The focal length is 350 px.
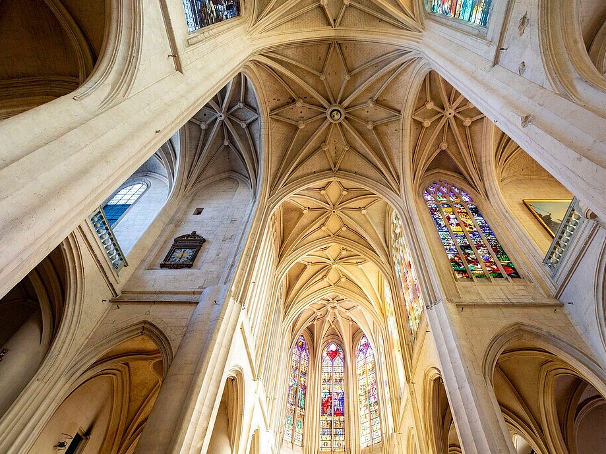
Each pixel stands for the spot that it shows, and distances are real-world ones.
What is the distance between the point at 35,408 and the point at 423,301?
8377 mm

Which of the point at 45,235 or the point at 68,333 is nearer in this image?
the point at 45,235

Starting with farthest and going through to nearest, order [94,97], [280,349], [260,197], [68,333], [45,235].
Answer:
[280,349] → [260,197] → [68,333] → [94,97] → [45,235]

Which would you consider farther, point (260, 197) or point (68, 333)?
point (260, 197)

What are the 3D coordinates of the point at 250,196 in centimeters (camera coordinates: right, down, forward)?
(-181, -107, 1254)

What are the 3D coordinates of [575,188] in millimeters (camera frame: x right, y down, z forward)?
(3096, -440, 3727)

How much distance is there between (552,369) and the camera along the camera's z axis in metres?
8.10

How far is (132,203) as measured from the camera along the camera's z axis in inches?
458

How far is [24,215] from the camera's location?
333cm

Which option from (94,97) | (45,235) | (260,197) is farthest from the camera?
(260,197)

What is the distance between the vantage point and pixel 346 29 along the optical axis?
11263mm

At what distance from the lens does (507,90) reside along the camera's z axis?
17.7ft

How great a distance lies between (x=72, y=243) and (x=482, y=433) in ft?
26.7

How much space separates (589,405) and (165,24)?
506 inches

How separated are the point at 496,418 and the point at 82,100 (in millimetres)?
7843

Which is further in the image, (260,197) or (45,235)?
(260,197)

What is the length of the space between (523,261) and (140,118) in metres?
9.35

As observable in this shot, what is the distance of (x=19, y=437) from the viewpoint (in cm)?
583

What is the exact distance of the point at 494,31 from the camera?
21.7 ft

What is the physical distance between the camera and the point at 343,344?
20363 mm

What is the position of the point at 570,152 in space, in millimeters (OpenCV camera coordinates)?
(3097, -862, 3821)

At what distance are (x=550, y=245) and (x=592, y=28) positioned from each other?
4.62 meters

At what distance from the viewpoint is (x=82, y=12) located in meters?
7.57
